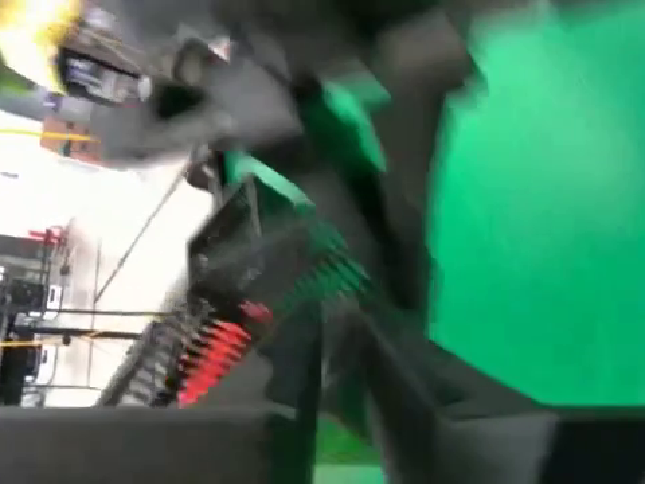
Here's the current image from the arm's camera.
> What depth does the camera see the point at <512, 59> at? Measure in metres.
0.289 m
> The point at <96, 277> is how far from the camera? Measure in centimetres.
422.7 cm
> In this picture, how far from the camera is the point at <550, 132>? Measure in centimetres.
26.0 cm
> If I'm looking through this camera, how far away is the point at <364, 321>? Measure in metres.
0.091 m
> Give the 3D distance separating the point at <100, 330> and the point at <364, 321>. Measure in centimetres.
349.4 cm
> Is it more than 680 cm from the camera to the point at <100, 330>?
No
